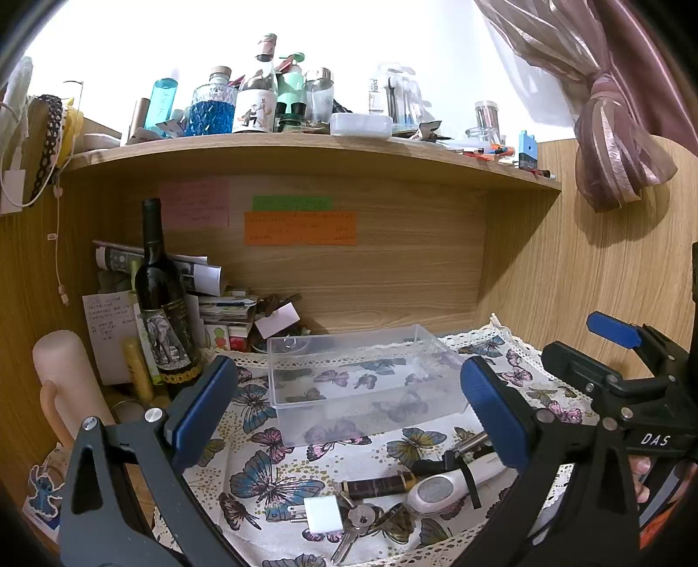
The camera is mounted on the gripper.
Could you estimate how far the surface at [438, 432] is from the camera in cm? Format: JSON
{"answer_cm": 29.0}
what depth is the surface at [217, 128] at
Use cm. Format: JSON
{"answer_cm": 24.7}
I'd like to know the distance between the surface at [266, 141] and the surface at [337, 468]. Use cm. Format: JSON
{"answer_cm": 35.2}
Which object, the surface at [179, 354] or the surface at [266, 141], has more distance to the camera? Format: JSON
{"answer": "surface at [179, 354]"}
For the surface at [275, 500] and the surface at [337, 468], which is farther from the camera? Format: JSON
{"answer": "surface at [337, 468]"}
Could you estimate how far the surface at [463, 237] is from the camera in cm? Format: JSON
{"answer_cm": 56.1}
Tell me how far it is between the surface at [275, 500] and the surface at [179, 354]. Use cm. Format: JSON
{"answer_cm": 21.6}
